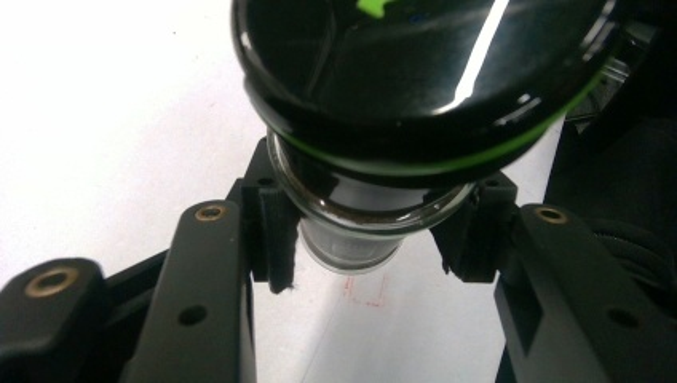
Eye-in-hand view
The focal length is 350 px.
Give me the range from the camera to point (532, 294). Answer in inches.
2.9in
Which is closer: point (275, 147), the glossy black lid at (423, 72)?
The glossy black lid at (423, 72)
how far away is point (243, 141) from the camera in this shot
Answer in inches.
9.8in
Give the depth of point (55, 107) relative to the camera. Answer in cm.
24.2cm
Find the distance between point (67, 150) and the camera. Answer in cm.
23.3cm
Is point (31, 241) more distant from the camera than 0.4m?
No
